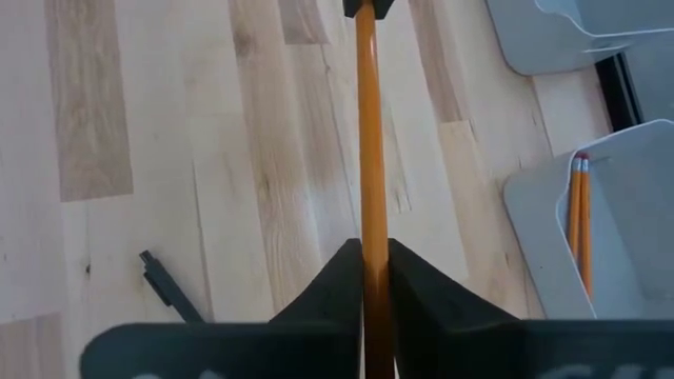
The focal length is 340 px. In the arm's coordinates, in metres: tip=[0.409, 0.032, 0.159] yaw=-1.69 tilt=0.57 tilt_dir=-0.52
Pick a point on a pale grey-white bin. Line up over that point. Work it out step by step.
Pale grey-white bin: pixel (633, 154)
Where the gripper would land: (300, 248)
Gap right in the image: about 0.318 m
Gap up in the image: about 0.092 m
Image right, in the arm's axes = (cos(yaw), sin(yaw)) = (cos(-1.69), sin(-1.69)) = (-0.119, -0.993)
Image up, in the arm's axes = (-sin(yaw), cos(yaw)) = (0.993, -0.119)
Move = gap right * image right + gap up * image up = 0.318 * (-0.119, -0.993) + 0.092 * (0.993, -0.119) = (0.054, -0.327) m
Target = tip + move = (0.409, 0.032) + (0.054, -0.327) = (0.463, -0.295) m
Length of the move = sqrt(0.054^2 + (-0.327)^2) = 0.331 m
Lined up already (within 0.02 m)? 0.331 >= 0.02, so no
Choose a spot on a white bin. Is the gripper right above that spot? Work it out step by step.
White bin: pixel (560, 35)
Where the gripper would land: (300, 248)
Gap right in the image: about 0.217 m
Gap up in the image: about 0.185 m
Image right, in the arm's axes = (cos(yaw), sin(yaw)) = (cos(-1.69), sin(-1.69)) = (-0.119, -0.993)
Image up, in the arm's axes = (-sin(yaw), cos(yaw)) = (0.993, -0.119)
Move = gap right * image right + gap up * image up = 0.217 * (-0.119, -0.993) + 0.185 * (0.993, -0.119) = (0.158, -0.237) m
Target = tip + move = (0.409, 0.032) + (0.158, -0.237) = (0.567, -0.205) m
Length of the move = sqrt(0.158^2 + (-0.237)^2) = 0.285 m
Lined up (within 0.02 m)? 0.285 >= 0.02, so no
